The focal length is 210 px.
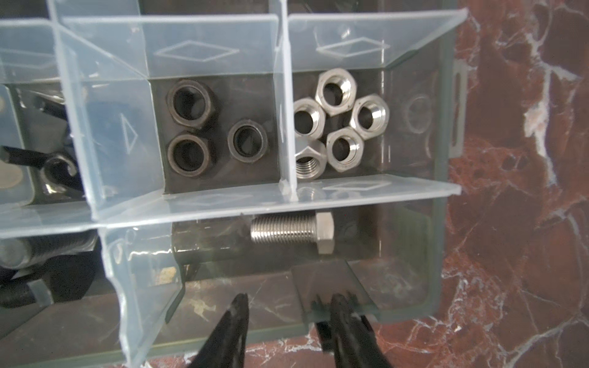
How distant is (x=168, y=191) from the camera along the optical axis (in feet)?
0.42

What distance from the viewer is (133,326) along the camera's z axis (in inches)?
3.47

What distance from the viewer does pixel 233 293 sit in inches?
5.68

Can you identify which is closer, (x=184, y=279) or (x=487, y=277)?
(x=184, y=279)

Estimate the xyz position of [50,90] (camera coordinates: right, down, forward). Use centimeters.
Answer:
(-13.1, -5.0, 11.5)

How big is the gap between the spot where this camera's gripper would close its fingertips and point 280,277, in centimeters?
5.0

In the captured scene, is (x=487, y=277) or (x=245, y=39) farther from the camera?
(x=487, y=277)

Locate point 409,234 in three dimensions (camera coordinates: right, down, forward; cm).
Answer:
(7.3, 2.8, 12.4)

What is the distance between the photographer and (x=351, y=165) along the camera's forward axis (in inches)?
5.07

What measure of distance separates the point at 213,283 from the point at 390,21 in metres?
0.17

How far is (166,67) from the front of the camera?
107mm

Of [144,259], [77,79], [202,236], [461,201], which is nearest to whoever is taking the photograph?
[77,79]

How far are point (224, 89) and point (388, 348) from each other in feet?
0.73

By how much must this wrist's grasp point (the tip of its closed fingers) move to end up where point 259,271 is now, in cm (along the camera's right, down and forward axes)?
(-1.9, 0.6, 5.2)

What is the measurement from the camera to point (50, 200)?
0.12m

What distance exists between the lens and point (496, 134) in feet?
0.50

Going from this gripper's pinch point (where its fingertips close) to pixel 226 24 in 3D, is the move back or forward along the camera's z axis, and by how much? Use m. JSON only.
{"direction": "back", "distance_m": 0.021}

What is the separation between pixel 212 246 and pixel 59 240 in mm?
78

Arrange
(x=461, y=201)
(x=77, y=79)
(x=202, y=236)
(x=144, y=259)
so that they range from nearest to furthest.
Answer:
(x=77, y=79) < (x=144, y=259) < (x=202, y=236) < (x=461, y=201)

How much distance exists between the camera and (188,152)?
12.2 centimetres

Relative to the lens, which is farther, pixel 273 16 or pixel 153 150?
pixel 153 150

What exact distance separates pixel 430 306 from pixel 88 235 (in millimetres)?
192

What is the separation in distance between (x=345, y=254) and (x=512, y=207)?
5.54 inches

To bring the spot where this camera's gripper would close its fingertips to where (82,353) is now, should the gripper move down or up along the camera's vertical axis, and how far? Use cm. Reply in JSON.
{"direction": "down", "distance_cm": 2.3}

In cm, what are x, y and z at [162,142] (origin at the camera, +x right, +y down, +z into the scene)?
(-7.5, -2.4, 12.5)

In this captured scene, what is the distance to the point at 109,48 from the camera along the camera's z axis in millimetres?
82

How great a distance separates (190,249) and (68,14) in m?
0.12
